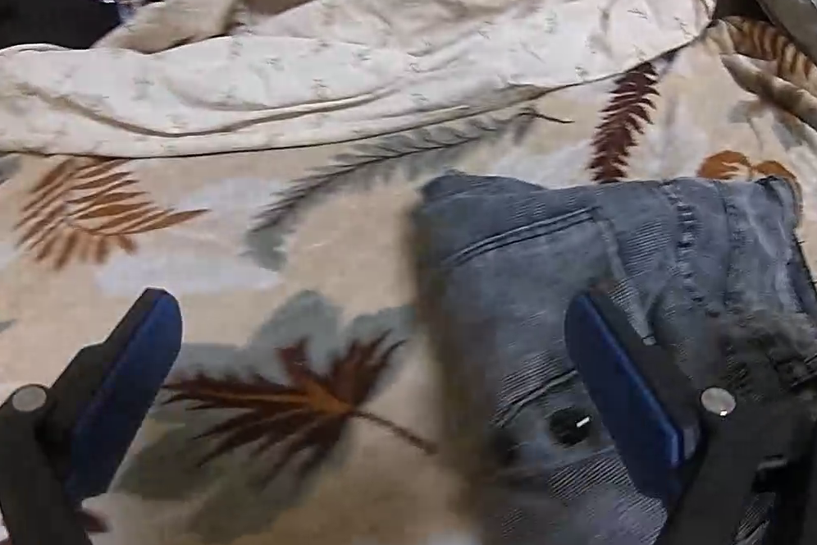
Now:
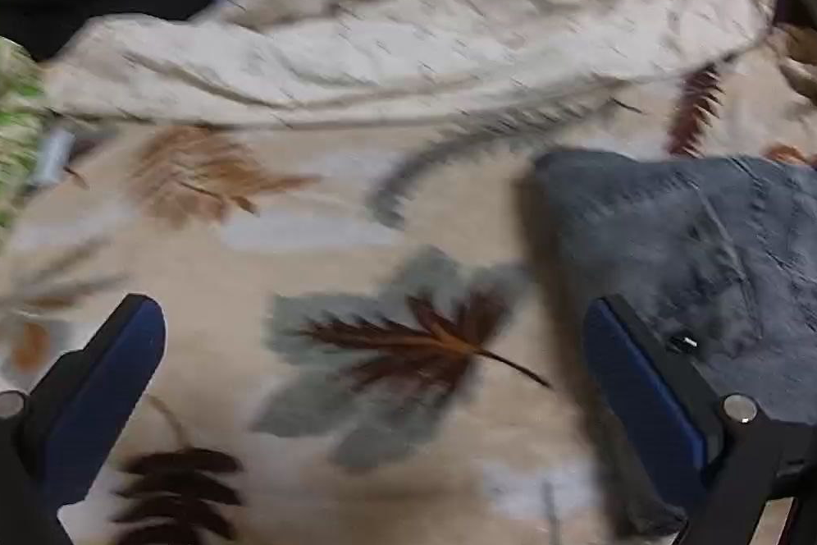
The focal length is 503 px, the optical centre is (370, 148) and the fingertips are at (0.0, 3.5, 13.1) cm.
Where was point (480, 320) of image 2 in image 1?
[357, 375]
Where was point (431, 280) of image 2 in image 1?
[307, 328]
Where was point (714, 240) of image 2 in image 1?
[618, 293]
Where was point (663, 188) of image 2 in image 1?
[564, 226]
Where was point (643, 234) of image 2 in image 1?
[534, 285]
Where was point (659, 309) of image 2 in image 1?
[543, 383]
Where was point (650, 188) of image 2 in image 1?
[549, 226]
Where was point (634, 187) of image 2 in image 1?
[530, 225]
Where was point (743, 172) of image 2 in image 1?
[666, 200]
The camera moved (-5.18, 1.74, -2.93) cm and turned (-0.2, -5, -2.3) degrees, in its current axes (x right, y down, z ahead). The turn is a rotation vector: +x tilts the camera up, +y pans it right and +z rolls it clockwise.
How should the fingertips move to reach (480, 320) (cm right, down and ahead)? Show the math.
In image 1: (357, 375)
Lens distortion: too large to triangulate
Depth by eye ≈ 26.2 cm
Right of the camera ≈ 6.1 cm
Down from the camera ≈ 9.5 cm
Offset = (right, down, depth) - fingertips = (6.1, 9.5, 26.2) - (0.0, 3.5, 13.1) = (6.1, 6.0, 13.1) cm
Between the fingers? no
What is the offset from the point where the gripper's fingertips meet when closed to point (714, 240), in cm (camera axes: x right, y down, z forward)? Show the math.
In image 1: (618, 293)
Lens distortion: noticeable, but triangulation still works here
Corrected for the turn = (618, 293) rotated by (0.2, 5, 2.3) degrees = (668, 309)
Disparity in y = 309 - 240 = 69 px
Pixels from centre = 309 - 148 = 161 px
Depth = (focal length * move down - pixels from centre * move ahead) / disparity = (503 * 1.74 - 161 * (-2.93)) / 69 = (875.22 - (-471.73)) / 69 = 1346.95 / 69 = 19.5 cm
Right of the camera ≈ 16.3 cm
Down from the camera ≈ 4.4 cm
Offset = (right, down, depth) - fingertips = (16.3, 4.4, 19.5) - (0.0, 3.5, 13.1) = (16.3, 0.9, 6.4) cm
Between the fingers? no
